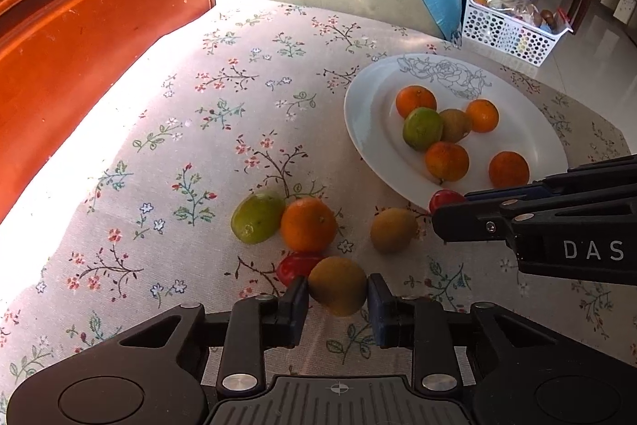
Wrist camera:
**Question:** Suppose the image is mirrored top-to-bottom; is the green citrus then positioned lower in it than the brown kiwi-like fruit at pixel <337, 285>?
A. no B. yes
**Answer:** B

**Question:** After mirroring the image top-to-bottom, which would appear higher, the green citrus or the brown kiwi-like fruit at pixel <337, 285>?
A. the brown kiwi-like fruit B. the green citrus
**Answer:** A

